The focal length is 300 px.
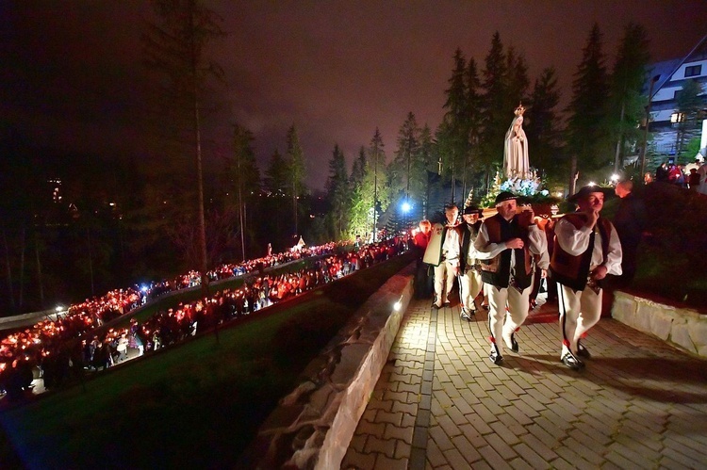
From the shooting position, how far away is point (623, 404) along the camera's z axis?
3.35m

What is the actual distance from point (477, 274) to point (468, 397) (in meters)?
3.07

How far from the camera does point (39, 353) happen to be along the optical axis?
9.56 meters

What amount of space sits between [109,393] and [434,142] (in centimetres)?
5534

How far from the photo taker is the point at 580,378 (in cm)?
391

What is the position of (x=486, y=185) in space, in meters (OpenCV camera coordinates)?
(14.20, -5.32, 32.06)

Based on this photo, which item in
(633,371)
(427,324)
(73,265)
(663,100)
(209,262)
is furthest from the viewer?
(663,100)

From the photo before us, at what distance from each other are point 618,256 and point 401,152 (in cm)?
5156

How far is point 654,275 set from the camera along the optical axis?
617 cm

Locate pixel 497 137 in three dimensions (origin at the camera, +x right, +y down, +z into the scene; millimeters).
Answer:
(14637, -9982, 30672)

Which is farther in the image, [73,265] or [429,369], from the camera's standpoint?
[73,265]

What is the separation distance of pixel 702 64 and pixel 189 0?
5815 cm

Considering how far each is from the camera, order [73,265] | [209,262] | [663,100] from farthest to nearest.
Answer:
[663,100], [73,265], [209,262]

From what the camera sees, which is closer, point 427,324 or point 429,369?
point 429,369

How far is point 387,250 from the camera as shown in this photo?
64.1ft

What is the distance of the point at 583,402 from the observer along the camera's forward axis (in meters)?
3.41

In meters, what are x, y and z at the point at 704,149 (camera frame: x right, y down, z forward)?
(22.95, -5.61, 19.69)

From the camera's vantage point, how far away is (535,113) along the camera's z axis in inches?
1313

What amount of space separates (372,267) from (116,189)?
41311 mm

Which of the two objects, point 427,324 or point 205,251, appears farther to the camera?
point 205,251

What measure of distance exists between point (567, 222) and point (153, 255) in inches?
1803

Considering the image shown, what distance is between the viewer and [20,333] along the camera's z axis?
12.8 metres

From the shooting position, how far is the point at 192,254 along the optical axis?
21.2 metres
